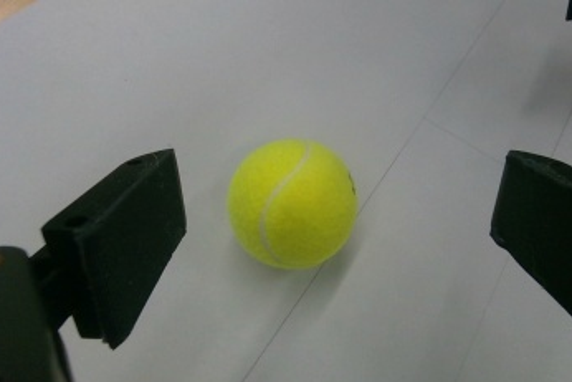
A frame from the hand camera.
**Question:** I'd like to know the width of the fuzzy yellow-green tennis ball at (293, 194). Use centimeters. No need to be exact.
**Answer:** 6 cm.

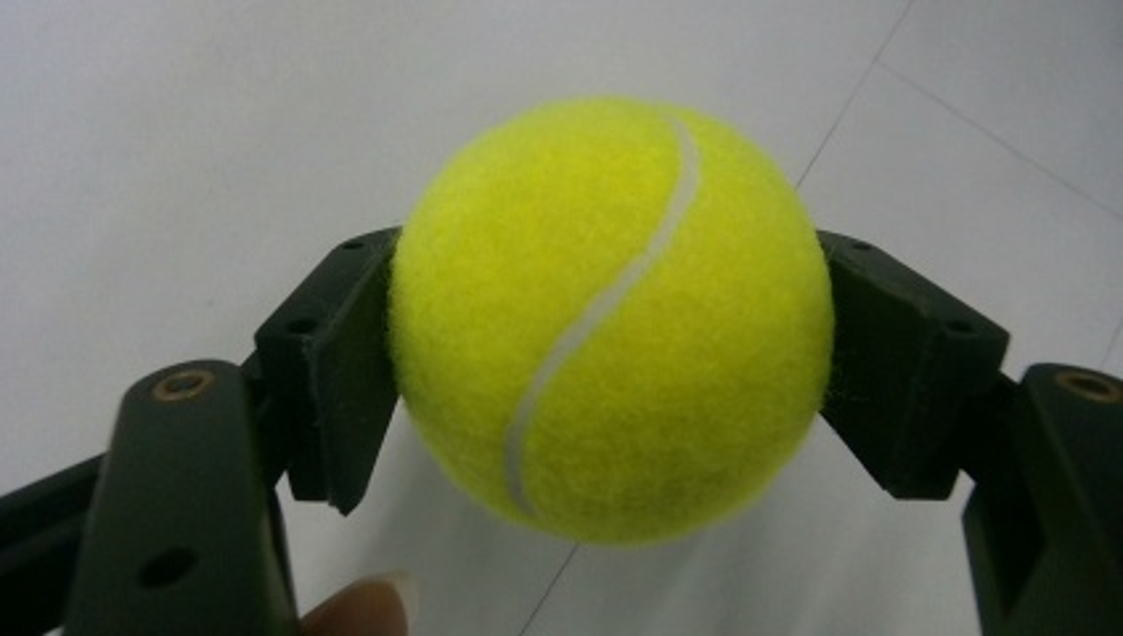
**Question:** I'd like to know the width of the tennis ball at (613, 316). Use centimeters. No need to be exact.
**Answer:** 7 cm.

